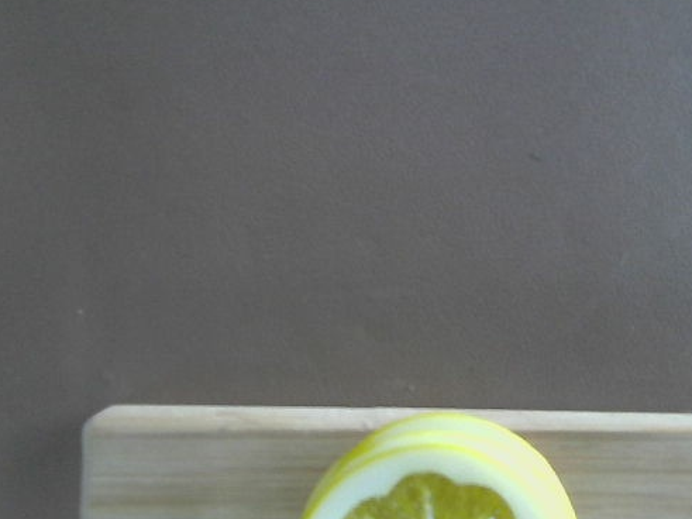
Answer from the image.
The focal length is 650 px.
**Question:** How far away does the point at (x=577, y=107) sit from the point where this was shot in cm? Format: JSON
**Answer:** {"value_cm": 16.9}

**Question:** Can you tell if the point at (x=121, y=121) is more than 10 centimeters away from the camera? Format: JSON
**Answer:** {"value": true}

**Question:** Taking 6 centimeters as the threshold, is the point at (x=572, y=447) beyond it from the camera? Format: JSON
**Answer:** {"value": true}

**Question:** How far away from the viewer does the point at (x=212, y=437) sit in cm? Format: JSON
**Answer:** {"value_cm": 15.4}

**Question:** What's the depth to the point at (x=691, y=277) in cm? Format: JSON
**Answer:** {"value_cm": 16.8}

